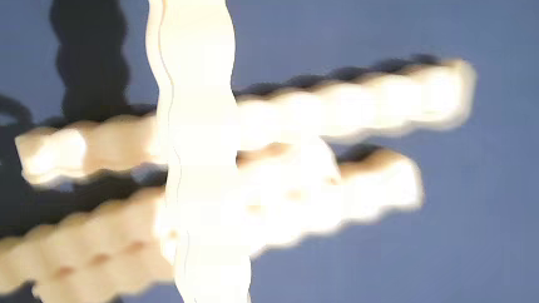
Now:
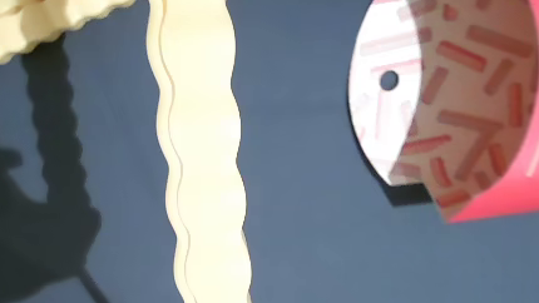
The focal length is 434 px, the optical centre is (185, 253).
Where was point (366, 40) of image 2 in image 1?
out of view
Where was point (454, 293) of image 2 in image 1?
out of view
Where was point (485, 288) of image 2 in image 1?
out of view
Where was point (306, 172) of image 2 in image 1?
out of view
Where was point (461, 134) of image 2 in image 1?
out of view
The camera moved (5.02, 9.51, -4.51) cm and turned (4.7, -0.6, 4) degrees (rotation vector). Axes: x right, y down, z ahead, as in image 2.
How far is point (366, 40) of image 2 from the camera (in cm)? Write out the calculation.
Match in image 1: out of view, so can't triangulate
Depth ≈ 17.8 cm
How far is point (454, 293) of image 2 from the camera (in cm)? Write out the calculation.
Match in image 1: out of view, so can't triangulate
Depth ≈ 21.2 cm
